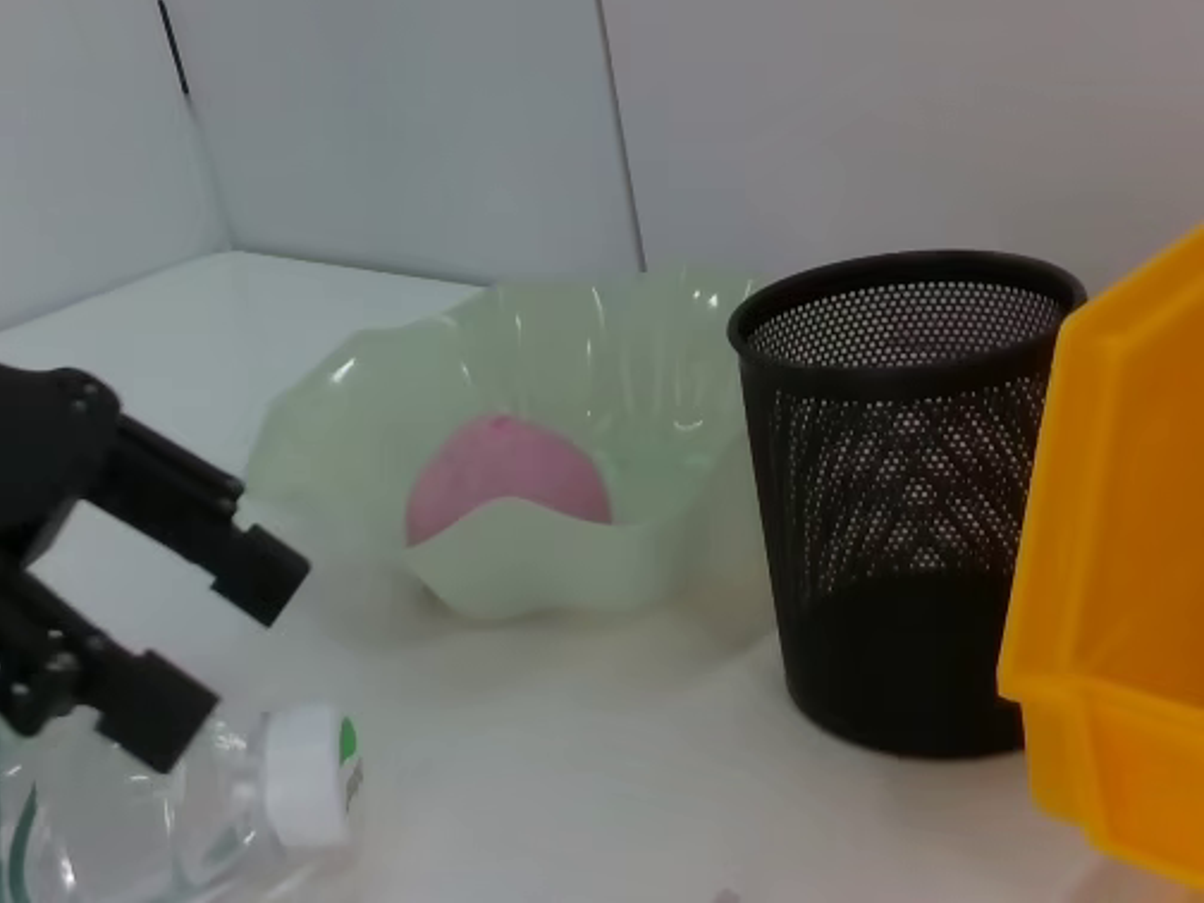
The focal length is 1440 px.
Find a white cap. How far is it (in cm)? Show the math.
Location: (314, 772)
Edges: (312, 705), (312, 846)
Apparent size = 846 − 705 = 141 px
True size ≈ 3.3 cm
Distance = focal length × true size ÷ apparent size = 1440 × 3.3 ÷ 141 = 33.7 cm
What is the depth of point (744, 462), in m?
0.432
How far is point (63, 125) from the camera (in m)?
0.933
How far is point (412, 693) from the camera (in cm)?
42.9
